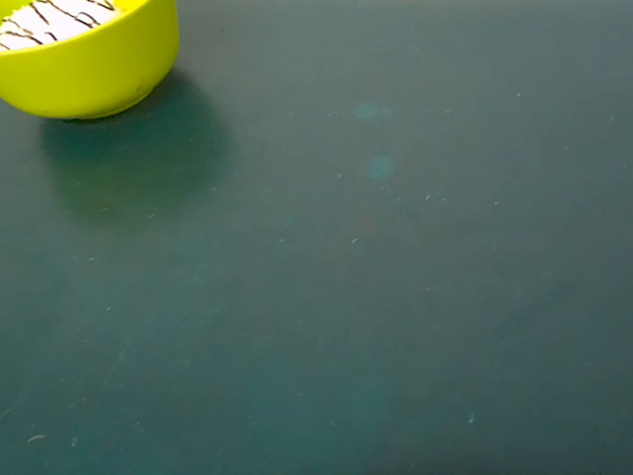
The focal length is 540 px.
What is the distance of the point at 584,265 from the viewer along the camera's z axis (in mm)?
205

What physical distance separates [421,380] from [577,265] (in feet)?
0.266

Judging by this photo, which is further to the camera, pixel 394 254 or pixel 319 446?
pixel 394 254

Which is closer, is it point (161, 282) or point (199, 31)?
point (161, 282)

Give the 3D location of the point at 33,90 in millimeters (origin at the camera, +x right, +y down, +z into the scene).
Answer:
(-134, -65, 306)

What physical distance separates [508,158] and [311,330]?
126mm

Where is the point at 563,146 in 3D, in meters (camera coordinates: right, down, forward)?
(0.122, -0.042, 0.255)

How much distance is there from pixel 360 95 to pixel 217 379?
174mm

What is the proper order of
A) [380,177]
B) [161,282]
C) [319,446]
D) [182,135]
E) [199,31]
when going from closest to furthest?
[319,446], [161,282], [380,177], [182,135], [199,31]

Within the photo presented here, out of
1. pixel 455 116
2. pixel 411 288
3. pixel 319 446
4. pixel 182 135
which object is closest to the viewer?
pixel 319 446

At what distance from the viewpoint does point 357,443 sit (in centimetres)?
17.5

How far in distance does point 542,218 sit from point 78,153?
0.784 feet

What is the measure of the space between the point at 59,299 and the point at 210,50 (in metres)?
0.184

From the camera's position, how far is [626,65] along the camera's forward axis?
0.952ft

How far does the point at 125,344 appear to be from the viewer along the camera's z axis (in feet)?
0.735

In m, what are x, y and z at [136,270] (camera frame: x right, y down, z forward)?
(-0.074, 0.015, 0.250)

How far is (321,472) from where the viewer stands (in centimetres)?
17.1

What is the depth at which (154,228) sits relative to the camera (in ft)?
0.875

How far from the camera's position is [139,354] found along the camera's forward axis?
219 mm

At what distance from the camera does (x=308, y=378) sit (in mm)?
196

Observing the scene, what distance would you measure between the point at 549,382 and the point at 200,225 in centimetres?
16.6

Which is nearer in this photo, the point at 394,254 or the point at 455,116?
the point at 394,254

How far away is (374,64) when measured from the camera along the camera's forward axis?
330 mm
